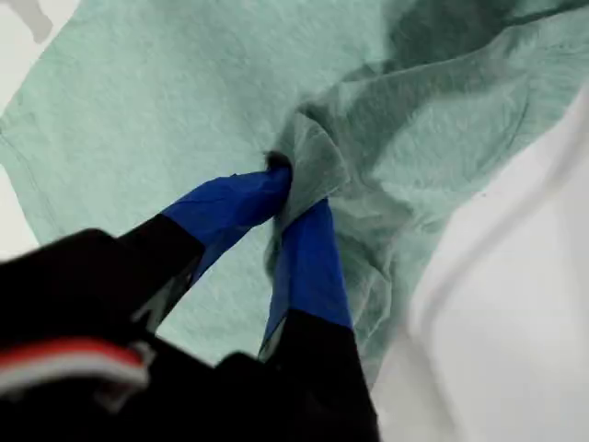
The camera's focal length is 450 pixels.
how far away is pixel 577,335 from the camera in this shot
23.3 centimeters
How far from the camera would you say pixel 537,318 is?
23.8 centimeters
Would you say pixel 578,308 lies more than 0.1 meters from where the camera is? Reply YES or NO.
YES
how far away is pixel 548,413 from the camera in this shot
24.5 centimeters
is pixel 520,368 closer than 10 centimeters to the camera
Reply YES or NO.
NO
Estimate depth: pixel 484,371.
25.5 centimeters
